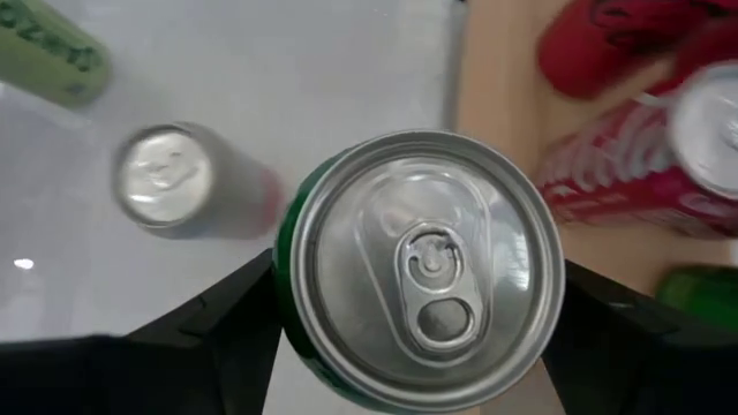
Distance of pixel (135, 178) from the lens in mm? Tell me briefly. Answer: 194 millimeters from the camera.
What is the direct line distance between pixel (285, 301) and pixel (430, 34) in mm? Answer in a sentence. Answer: I'd say 310 millimeters.
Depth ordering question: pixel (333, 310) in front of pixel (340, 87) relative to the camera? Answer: yes
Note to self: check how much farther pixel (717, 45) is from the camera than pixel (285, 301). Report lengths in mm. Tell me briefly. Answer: 80 millimeters, approximately.
